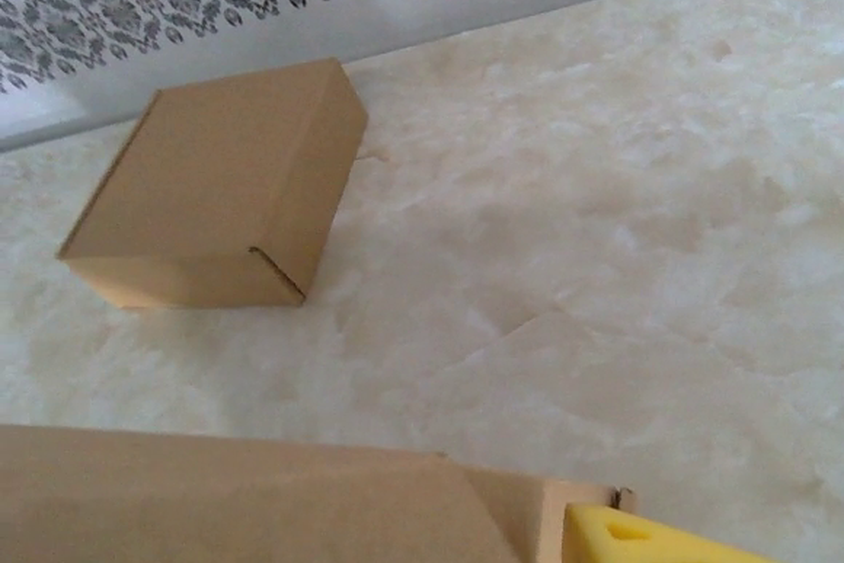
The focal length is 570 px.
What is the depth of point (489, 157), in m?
0.352
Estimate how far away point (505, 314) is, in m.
0.291
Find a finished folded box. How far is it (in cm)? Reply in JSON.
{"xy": [220, 185], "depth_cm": 33.4}
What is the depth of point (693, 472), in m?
0.228
